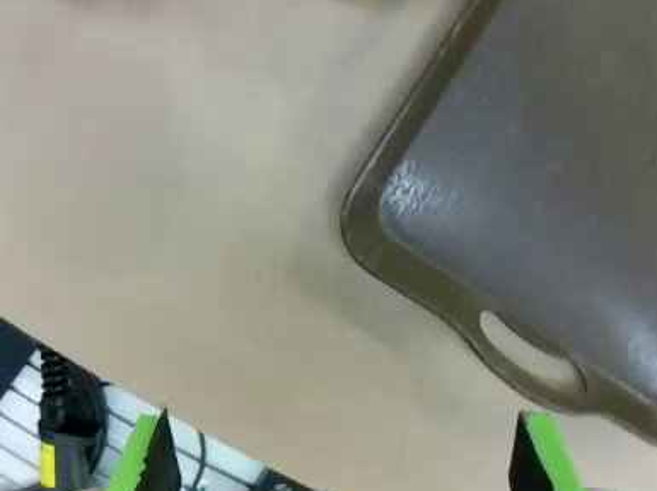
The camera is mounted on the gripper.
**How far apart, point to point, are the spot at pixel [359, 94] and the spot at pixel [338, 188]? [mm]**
50

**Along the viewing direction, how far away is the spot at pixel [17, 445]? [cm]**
48.1

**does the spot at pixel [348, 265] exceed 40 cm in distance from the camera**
No

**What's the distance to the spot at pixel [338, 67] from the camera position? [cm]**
31.3

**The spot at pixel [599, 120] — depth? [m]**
0.327

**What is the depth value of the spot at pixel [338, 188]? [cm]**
32.4

